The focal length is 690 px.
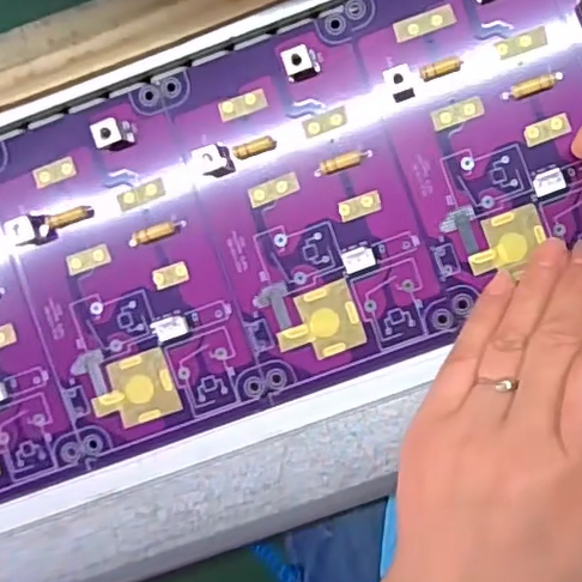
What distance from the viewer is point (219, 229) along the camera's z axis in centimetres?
29.9

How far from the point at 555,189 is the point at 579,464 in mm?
108

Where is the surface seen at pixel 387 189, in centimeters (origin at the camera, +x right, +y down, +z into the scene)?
(4.1, -4.2, 28.0)

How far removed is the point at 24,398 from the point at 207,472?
88 millimetres

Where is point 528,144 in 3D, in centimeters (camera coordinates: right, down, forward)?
(9.6, -6.0, 26.4)

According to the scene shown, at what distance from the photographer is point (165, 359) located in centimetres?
31.0

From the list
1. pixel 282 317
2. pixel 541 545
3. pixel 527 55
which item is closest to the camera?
pixel 541 545

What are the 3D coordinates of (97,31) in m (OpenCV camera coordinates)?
(-0.074, -0.104, 0.288)

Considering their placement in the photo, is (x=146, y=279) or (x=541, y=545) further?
(x=146, y=279)

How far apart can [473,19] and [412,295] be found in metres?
0.116

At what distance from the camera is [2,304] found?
12.85 inches

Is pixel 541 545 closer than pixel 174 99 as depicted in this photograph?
Yes

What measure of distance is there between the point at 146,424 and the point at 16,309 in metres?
0.074

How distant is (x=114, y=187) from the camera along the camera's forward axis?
0.309 m

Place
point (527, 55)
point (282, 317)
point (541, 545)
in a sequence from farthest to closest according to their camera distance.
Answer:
point (282, 317), point (527, 55), point (541, 545)

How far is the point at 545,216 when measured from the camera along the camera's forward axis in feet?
0.869

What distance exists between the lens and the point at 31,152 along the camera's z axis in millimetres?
317

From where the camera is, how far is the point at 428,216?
0.276m

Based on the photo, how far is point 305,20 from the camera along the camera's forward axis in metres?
0.285

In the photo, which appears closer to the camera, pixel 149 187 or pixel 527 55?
pixel 527 55

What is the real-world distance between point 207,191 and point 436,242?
0.319 ft

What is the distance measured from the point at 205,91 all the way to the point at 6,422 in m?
0.164

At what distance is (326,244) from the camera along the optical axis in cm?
28.8
